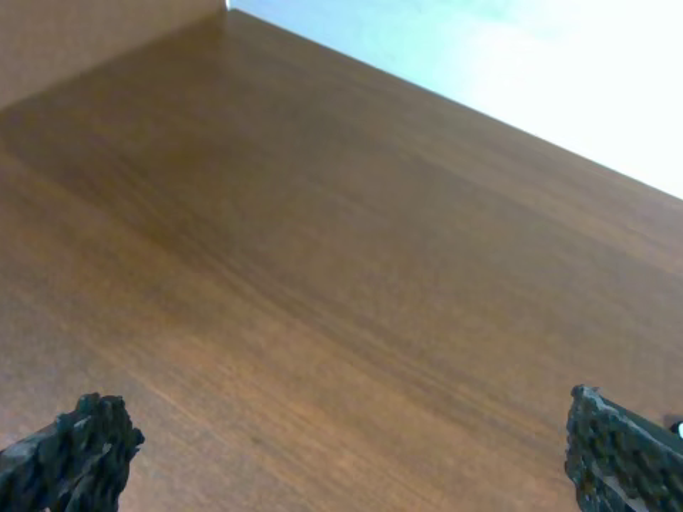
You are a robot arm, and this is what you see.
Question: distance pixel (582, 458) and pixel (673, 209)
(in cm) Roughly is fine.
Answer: ~57 centimeters

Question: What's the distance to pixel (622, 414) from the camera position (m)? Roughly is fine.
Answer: That's 0.08 meters.

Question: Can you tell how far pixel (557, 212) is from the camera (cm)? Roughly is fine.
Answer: Somewhere near 50 centimeters.

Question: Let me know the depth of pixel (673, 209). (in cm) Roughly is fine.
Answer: 53 centimeters, roughly.

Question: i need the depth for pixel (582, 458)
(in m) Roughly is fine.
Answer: About 0.09 meters from the camera.

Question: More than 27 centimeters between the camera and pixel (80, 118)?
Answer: Yep

